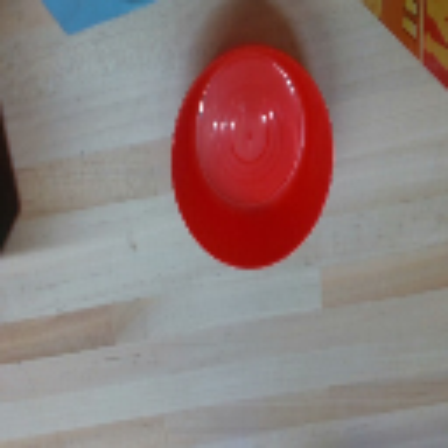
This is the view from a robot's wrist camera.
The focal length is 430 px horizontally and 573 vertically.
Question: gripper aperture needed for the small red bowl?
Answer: Looks like 0.119 metres.

